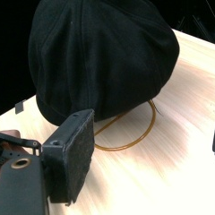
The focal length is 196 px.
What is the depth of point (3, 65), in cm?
101.5
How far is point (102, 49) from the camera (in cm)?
21.8
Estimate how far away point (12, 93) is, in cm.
111.1
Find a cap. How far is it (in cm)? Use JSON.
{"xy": [102, 57], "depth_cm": 22.1}
